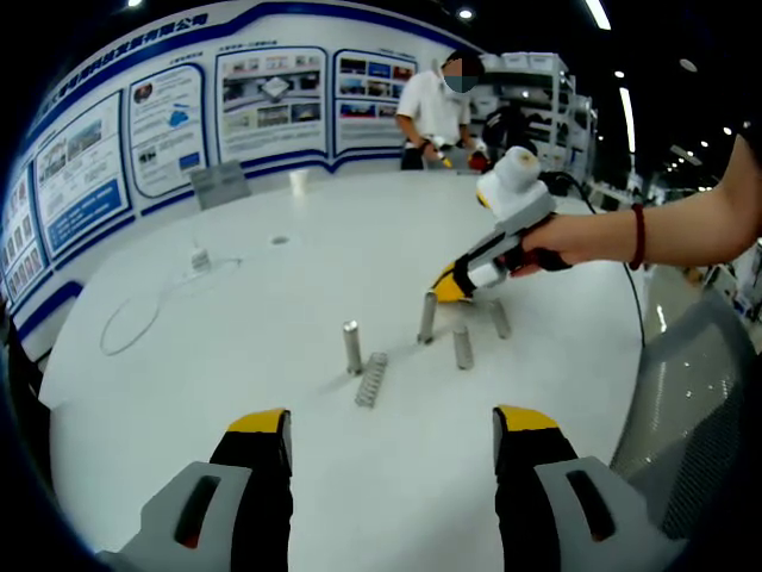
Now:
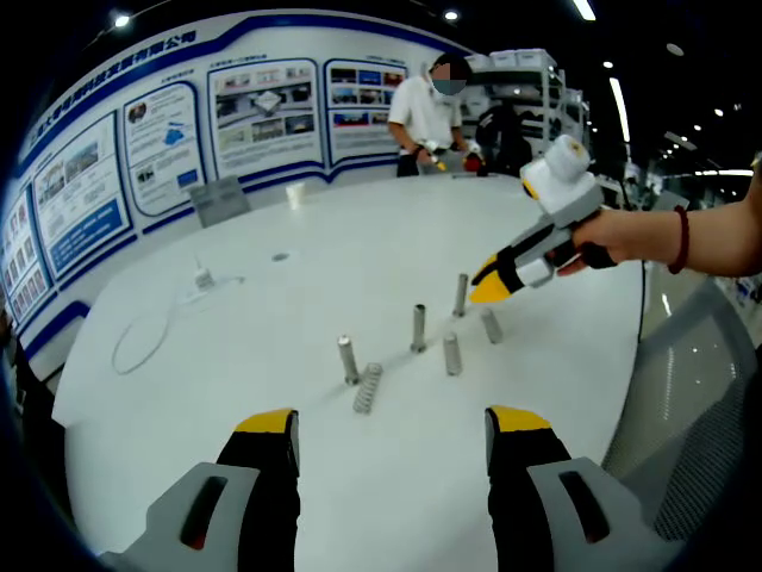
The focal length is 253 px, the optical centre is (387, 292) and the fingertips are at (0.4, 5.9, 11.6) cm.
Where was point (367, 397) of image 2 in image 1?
[371, 389]
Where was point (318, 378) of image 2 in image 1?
[319, 368]
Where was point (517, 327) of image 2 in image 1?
[524, 323]
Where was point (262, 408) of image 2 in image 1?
[257, 403]
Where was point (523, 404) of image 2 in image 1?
[531, 403]
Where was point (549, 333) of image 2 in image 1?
[555, 330]
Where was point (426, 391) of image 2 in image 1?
[433, 385]
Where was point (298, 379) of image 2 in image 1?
[297, 369]
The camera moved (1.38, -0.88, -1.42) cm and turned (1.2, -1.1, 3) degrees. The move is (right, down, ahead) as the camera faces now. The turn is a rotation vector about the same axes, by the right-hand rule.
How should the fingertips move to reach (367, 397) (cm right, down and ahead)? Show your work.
Same point in image 1: (371, 389)
Lens distortion: too large to triangulate
Estimated depth ~ 22.5 cm
Right of the camera ~ -2.0 cm
Down from the camera ~ 10.0 cm
From the fingertips = (right, down, depth) - fingertips = (-2.0, 10.0, 22.5) - (0.4, 5.9, 11.6) = (-2.4, 4.1, 10.9) cm
Would the fingertips close on that exact spot? no
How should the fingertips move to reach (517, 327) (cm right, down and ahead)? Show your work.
Same point in image 1: (524, 323)
Lens distortion: too large to triangulate
Estimated depth ~ 29.2 cm
Right of the camera ~ 16.6 cm
Down from the camera ~ 4.5 cm
From the fingertips = (right, down, depth) - fingertips = (16.6, 4.5, 29.2) - (0.4, 5.9, 11.6) = (16.2, -1.4, 17.6) cm
Would the fingertips close on that exact spot? no
